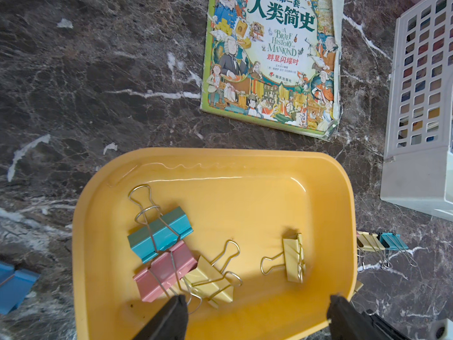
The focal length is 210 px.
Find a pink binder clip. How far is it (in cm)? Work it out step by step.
Position in the image: (161, 271)
Edges: (153, 260), (174, 284)
Size in pixels = √((174 − 153)² + (284 − 260)²) = 32 px
Physical size ≈ 2.8 cm
Distance from the camera = focal length × physical size / size in pixels = 210 × 2.8 / 32 = 18.4 cm
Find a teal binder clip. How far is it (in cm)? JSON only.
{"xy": [162, 232], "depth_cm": 18.8}
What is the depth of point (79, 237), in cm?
12.7
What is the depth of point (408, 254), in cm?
39.0
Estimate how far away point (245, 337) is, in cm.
19.2
